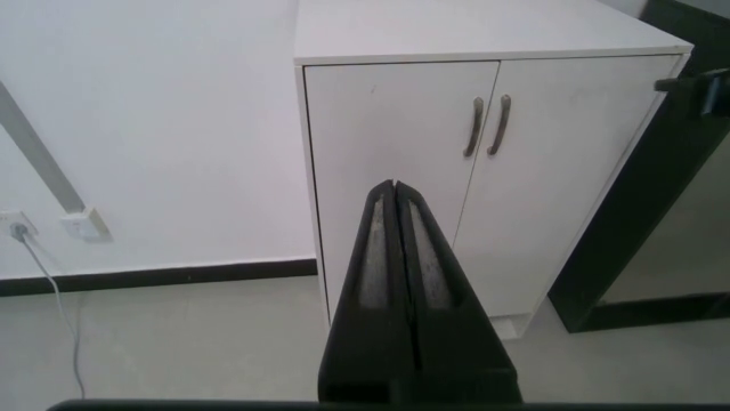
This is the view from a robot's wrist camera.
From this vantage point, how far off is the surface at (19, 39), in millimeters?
587mm.
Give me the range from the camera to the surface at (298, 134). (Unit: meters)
0.752m.
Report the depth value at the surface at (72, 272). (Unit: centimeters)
96.9cm.
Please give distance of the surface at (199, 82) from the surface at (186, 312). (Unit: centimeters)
61.2cm.
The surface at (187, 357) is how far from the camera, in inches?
35.4in.
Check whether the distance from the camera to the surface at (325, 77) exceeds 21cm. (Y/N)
Y.
